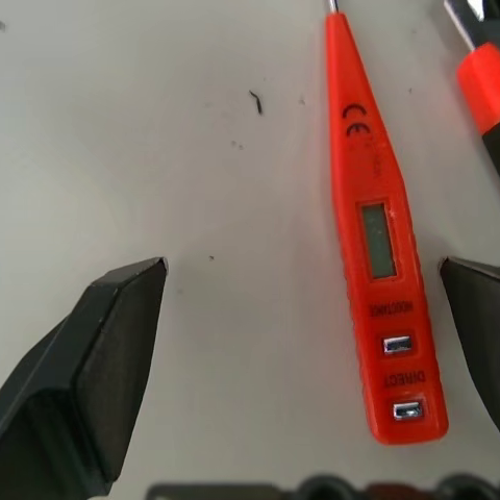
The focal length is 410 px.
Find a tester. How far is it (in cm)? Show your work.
Position in the image: (376, 240)
Edges: (338, 228), (409, 215)
Apparent span = √((409 − 338)² + (228 − 215)²) = 72 px
Physical span ≈ 1.7 cm
Distance from the camera = focal length × physical span ÷ apparent span = 410 × 1.7 ÷ 72 = 9.7 cm
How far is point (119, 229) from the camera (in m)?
0.106
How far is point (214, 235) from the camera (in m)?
0.104
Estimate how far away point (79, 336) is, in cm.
6.5
